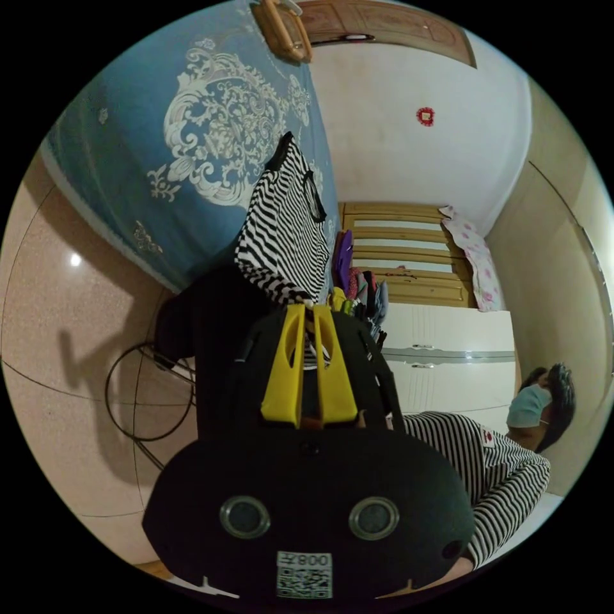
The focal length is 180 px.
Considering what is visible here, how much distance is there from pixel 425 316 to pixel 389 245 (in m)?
1.127

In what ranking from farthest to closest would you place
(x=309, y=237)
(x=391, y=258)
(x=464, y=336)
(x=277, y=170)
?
(x=391, y=258)
(x=464, y=336)
(x=309, y=237)
(x=277, y=170)

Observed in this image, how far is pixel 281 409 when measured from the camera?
0.208 feet

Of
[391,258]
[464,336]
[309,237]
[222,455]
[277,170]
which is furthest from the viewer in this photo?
[391,258]

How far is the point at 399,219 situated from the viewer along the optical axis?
2.368 m

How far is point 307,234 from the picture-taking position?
646 millimetres

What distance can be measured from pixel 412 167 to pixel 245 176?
115.89 inches

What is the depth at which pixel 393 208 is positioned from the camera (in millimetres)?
2471

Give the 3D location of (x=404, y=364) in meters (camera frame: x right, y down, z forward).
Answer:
(0.964, 0.516, 1.621)

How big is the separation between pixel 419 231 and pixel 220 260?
9.378 ft

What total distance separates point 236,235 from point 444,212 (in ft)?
11.099

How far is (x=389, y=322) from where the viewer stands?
1.800 metres

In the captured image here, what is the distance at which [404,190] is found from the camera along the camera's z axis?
226.6 centimetres

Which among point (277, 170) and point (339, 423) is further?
point (277, 170)

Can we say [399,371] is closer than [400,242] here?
Yes

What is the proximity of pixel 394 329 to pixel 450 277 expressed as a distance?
110.6cm

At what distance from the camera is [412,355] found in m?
1.623

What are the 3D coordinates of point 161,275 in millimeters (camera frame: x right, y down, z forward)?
(-386, -98, 373)

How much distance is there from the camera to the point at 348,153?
1.927 metres

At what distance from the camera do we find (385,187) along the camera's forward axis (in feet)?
7.584

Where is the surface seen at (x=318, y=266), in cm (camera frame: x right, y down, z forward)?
(4.2, -20.3, 77.6)

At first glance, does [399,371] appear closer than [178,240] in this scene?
No

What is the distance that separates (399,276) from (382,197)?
61.39 inches
